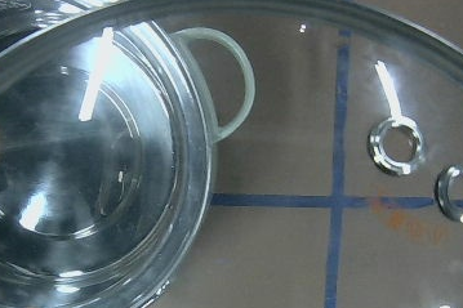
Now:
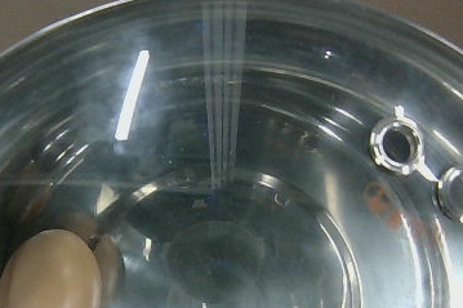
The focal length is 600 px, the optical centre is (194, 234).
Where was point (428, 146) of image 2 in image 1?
moved
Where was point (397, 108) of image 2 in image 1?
moved
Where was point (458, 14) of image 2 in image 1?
out of view
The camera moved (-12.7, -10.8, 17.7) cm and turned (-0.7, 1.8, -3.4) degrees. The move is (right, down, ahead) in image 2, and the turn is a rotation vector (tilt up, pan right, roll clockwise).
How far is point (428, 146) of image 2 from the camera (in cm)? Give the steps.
Same point in image 1: it moved, so can't triangulate
Depth ≈ 19.9 cm
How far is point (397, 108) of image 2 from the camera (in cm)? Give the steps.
Same point in image 1: it moved, so can't triangulate
Depth ≈ 19.4 cm
